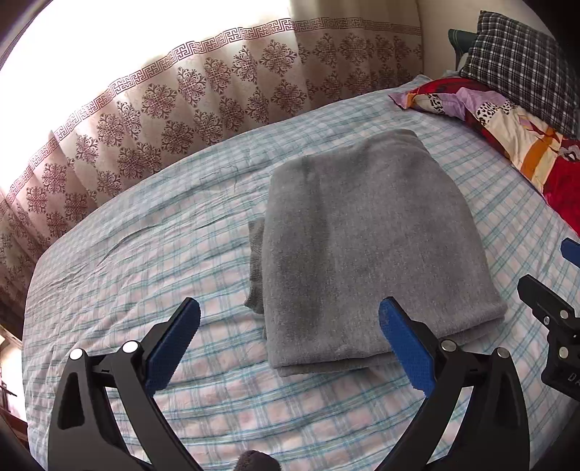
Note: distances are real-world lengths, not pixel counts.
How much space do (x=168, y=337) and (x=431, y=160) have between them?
12.31 inches

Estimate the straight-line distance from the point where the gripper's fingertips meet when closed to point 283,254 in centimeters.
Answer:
7.8

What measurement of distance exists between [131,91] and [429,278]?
83.7cm

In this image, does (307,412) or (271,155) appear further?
(271,155)

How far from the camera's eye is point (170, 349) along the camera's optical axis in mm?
73

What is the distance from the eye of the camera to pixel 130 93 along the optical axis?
454mm

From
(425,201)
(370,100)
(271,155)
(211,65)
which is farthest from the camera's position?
(211,65)

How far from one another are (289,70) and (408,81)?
660 millimetres

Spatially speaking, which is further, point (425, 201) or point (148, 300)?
point (148, 300)

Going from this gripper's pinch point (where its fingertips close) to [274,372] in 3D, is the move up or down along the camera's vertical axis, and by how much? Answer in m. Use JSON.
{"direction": "down", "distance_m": 0.094}

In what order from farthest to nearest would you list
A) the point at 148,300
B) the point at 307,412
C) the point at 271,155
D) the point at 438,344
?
the point at 271,155
the point at 148,300
the point at 307,412
the point at 438,344

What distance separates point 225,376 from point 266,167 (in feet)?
1.161

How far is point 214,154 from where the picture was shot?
0.479 meters

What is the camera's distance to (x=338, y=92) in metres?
0.745

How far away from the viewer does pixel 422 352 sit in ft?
0.202

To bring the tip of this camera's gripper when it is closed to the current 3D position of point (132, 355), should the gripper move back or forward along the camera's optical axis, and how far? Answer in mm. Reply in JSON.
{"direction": "back", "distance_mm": 75}

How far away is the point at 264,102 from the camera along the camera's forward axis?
0.696 meters

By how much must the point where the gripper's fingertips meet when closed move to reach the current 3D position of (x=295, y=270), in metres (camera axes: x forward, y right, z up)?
(0.068, 0.008, 0.005)

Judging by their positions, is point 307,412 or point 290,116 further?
point 290,116

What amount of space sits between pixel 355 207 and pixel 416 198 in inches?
2.76

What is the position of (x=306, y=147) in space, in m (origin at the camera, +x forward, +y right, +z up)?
(0.421, 0.038, 0.181)

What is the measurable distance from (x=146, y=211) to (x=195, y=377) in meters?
0.340

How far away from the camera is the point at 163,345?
0.069 m

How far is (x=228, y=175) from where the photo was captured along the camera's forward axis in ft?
1.337

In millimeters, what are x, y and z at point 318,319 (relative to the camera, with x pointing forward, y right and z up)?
(179, 26, -69)

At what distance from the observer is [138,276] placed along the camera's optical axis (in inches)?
11.81

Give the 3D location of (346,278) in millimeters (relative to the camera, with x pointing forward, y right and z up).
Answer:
(195, 53, -37)
